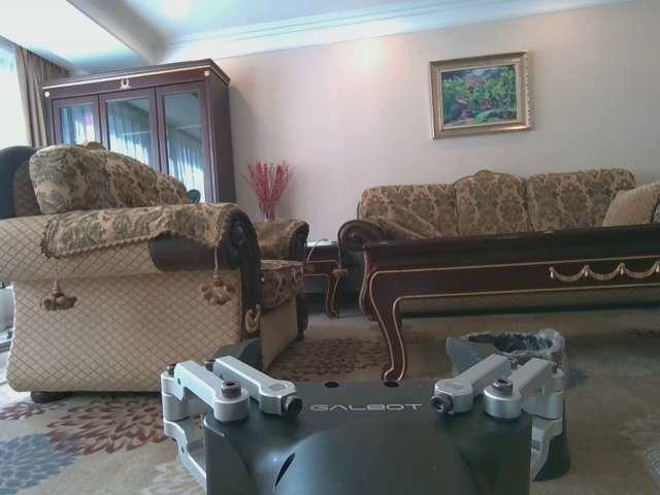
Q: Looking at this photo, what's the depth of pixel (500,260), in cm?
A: Roughly 136.3 cm.
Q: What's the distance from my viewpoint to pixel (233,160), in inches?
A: 144.9 in or so.
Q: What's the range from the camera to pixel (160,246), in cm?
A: Estimated at 120.7 cm.
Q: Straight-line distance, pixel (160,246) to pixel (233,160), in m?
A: ~2.634 m
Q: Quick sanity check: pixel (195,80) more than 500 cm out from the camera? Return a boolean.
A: false
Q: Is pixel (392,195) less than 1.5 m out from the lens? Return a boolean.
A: false
